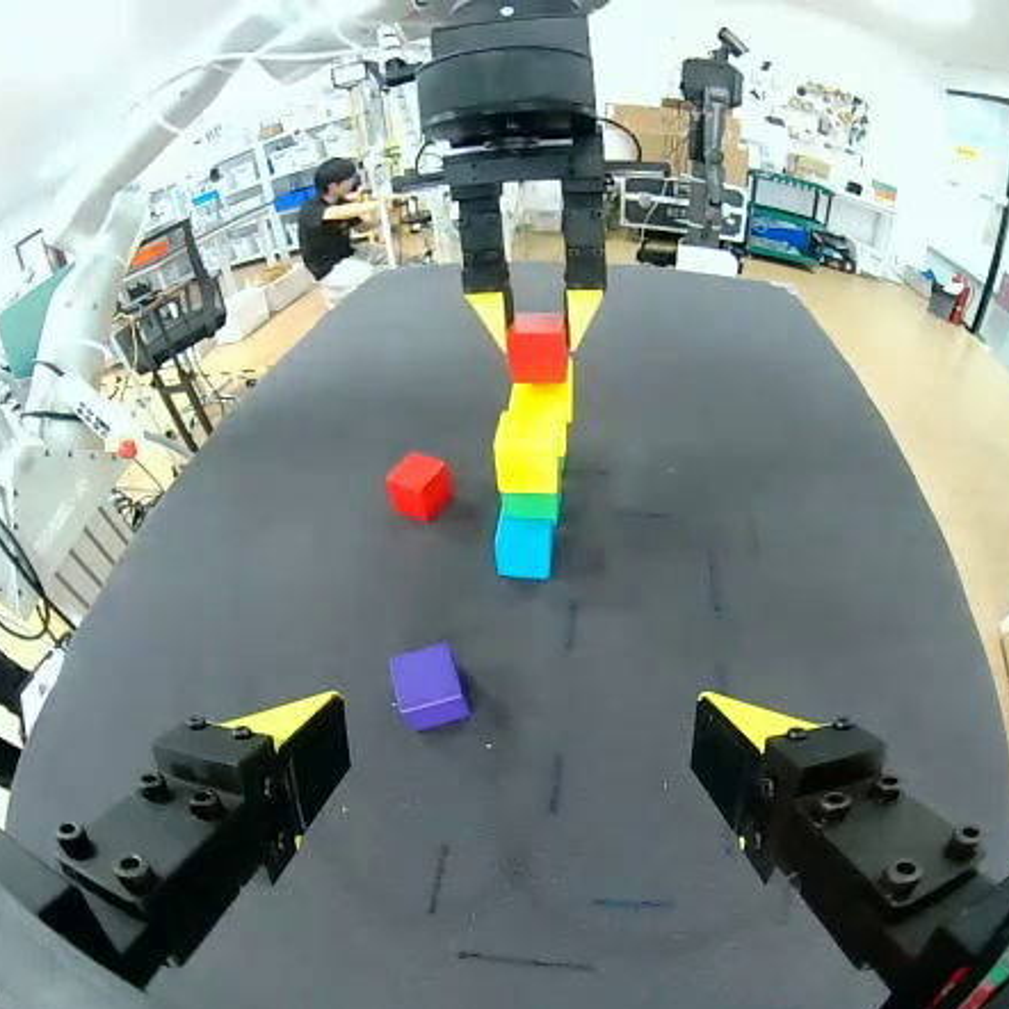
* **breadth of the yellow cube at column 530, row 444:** 3 cm
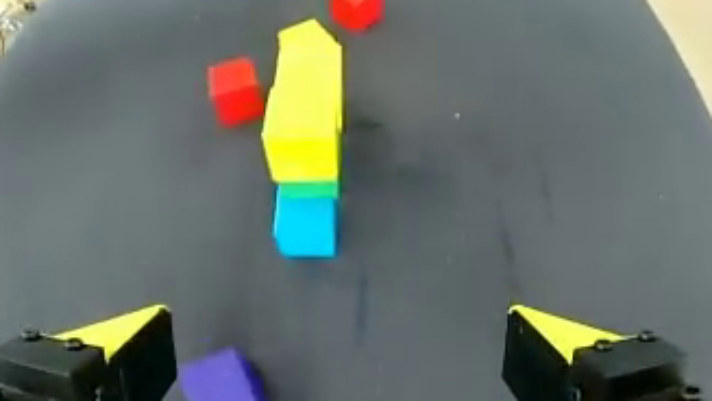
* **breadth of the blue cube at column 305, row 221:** 3 cm
